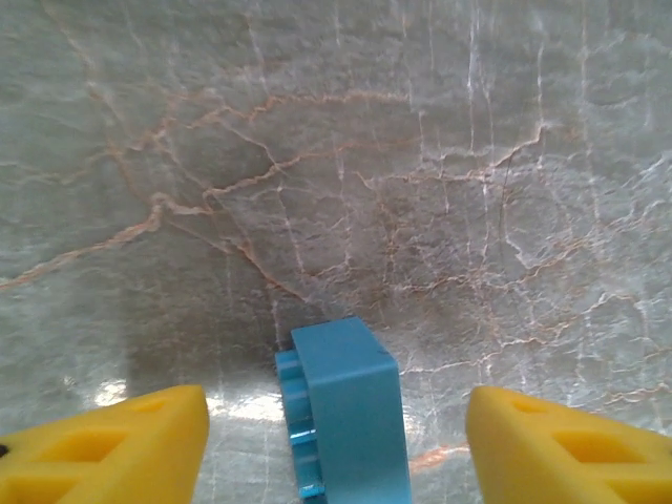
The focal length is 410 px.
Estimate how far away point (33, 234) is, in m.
0.095
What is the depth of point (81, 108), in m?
0.093
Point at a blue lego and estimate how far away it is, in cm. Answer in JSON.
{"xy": [339, 377], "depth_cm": 8.5}
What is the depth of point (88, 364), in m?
0.103
